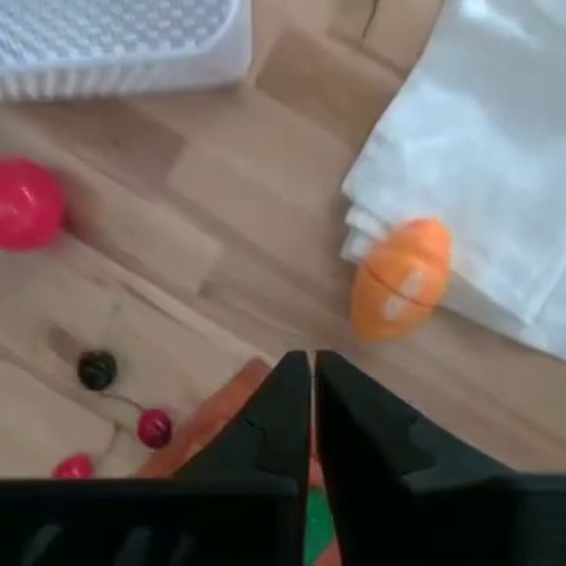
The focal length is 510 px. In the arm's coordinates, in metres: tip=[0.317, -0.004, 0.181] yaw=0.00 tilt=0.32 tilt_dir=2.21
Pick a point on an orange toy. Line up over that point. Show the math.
Orange toy: at (403, 275)
Going straight down, the gripper lands at: (350, 281)
Offset right in the image ≈ 0.027 m
Offset up in the image ≈ 0.007 m
Image right, in the arm's axes = (cos(yaw), sin(yaw)) = (cos(0.00), sin(0.00)) = (1.000, 0.000)
Image up, in the arm's axes = (-sin(yaw), cos(yaw)) = (0.000, 1.000)
Move = offset right × image right + offset up × image up = 0.027 × (1.000, 0.000) + 0.007 × (0.000, 1.000) = (0.027, 0.007) m
New position = tip + move = (0.317, -0.004) + (0.027, 0.007) = (0.344, 0.003) m
Distance to move = √(0.027² + 0.007²) = 0.028 m
Lined up already (within 0.02 m)? 0.028 ≥ 0.02, so no
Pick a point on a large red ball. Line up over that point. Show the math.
Large red ball: at (11, 195)
Going straight down, the gripper lands at: (350, 281)
Offset right in the image ≈ -0.184 m
Offset up in the image ≈ 0.048 m
Image right, in the arm's axes = (cos(yaw), sin(yaw)) = (cos(0.00), sin(0.00)) = (1.000, 0.000)
Image up, in the arm's axes = (-sin(yaw), cos(yaw)) = (0.000, 1.000)
Move = offset right × image right + offset up × image up = -0.184 × (1.000, 0.000) + 0.048 × (0.000, 1.000) = (-0.184, 0.048) m
New position = tip + move = (0.317, -0.004) + (-0.184, 0.048) = (0.133, 0.044) m
Distance to move = √((-0.184)² + 0.048²) = 0.190 m
Lined up already (within 0.02 m)? 0.190 ≥ 0.02, so no
